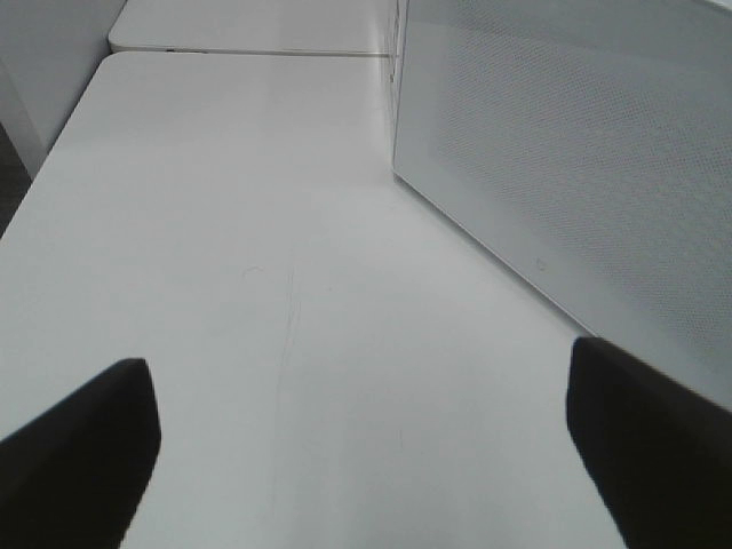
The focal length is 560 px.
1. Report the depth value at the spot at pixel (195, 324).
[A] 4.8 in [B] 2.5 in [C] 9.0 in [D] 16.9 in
D
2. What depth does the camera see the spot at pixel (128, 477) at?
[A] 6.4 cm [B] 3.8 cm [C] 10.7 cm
C
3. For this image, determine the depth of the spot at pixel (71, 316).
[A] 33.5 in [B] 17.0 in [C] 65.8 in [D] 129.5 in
B
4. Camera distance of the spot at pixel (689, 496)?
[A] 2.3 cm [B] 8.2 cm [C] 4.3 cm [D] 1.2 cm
B
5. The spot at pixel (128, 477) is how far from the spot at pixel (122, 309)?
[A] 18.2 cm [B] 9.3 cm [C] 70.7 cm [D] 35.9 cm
D
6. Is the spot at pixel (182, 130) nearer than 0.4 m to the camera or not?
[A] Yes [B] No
B
